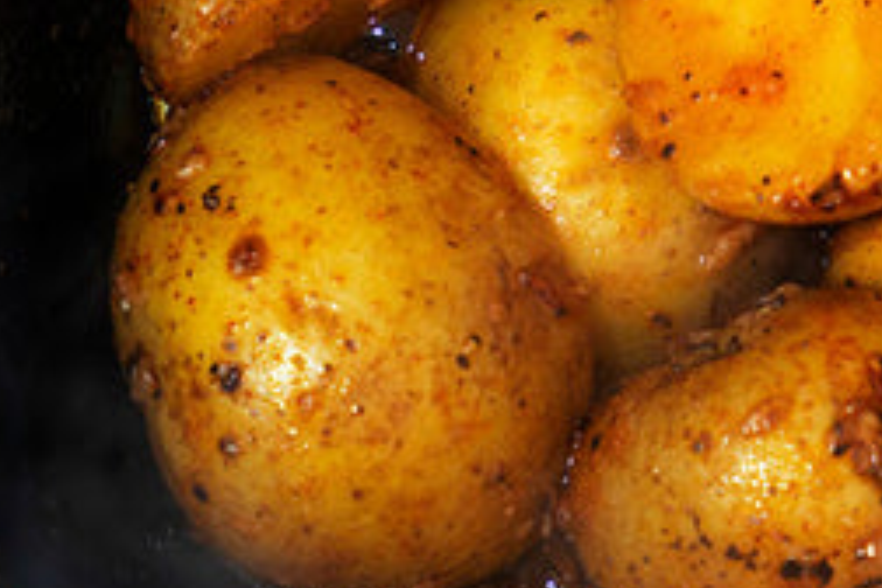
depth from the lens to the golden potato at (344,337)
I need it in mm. 311 mm or so.
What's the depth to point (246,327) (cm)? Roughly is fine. Its depth is about 31 cm.
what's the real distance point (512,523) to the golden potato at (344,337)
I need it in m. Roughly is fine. Around 0.03 m, point to point.
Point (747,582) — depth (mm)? 305 mm or so.
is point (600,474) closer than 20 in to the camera yes
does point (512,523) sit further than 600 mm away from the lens no
